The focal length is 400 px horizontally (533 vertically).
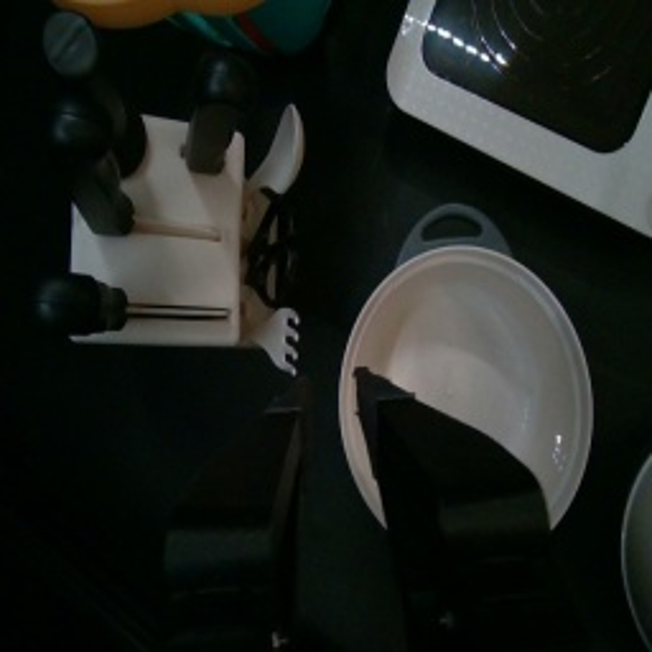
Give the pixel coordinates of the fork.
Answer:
(281, 332)

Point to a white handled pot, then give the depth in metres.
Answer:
(472,383), 0.242 metres

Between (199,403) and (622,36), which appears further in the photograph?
(199,403)

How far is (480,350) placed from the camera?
240mm

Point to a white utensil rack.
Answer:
(179, 217)

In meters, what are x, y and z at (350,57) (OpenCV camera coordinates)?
(0.015, -0.134, 0.261)

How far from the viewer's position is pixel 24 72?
13.31 inches

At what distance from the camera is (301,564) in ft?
0.89

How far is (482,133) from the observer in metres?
0.21

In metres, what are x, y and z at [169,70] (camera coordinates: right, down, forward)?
(-0.119, -0.147, 0.299)

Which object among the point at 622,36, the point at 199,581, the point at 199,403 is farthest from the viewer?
the point at 199,403

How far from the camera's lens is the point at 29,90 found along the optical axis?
337mm

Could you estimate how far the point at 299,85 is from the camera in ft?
0.89

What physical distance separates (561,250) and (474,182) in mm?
57

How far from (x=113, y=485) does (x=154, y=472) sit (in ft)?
0.12

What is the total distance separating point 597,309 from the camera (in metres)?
0.22

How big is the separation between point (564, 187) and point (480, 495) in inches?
7.03

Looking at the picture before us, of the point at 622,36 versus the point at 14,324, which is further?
the point at 14,324

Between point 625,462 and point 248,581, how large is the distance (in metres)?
0.23

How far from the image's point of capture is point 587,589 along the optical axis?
0.22 metres
